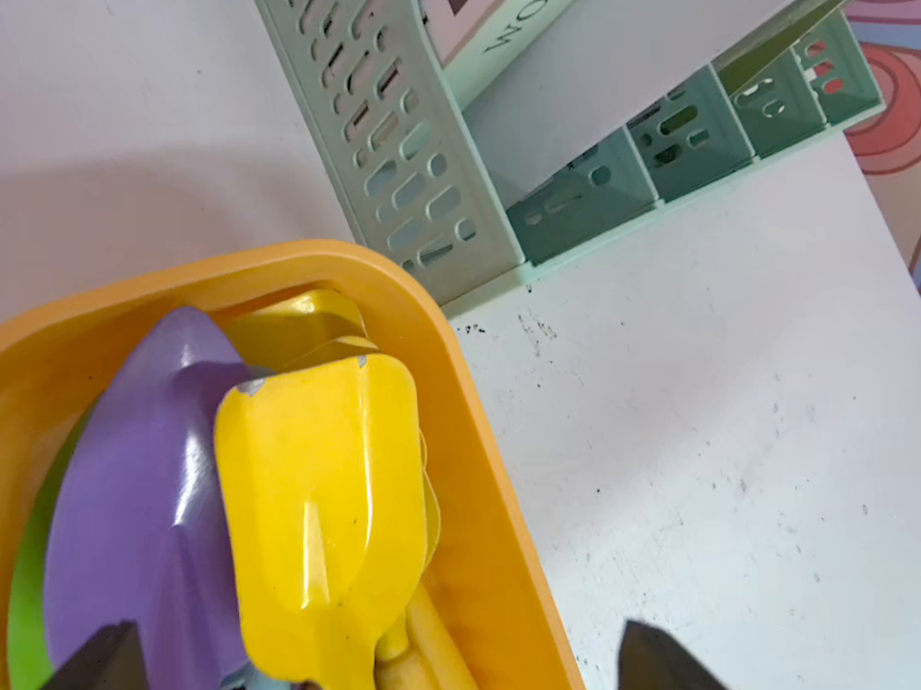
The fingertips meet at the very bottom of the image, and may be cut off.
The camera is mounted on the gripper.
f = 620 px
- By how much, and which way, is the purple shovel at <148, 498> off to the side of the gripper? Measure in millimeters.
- 63 mm left to line up with the purple shovel at <148, 498>.
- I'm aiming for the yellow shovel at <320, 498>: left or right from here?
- Confirmed: left.
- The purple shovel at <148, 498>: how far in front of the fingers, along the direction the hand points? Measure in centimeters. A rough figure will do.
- Roughly 7 cm.
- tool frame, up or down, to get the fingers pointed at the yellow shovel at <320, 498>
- To aim directly at the yellow shovel at <320, 498>, the end effector must shift, in its own frame, down.
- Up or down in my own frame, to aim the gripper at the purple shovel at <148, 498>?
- To aim directly at the purple shovel at <148, 498>, the end effector must shift, in its own frame, down.
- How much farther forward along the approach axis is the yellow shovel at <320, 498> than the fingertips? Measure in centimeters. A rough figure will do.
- 8 cm forward.
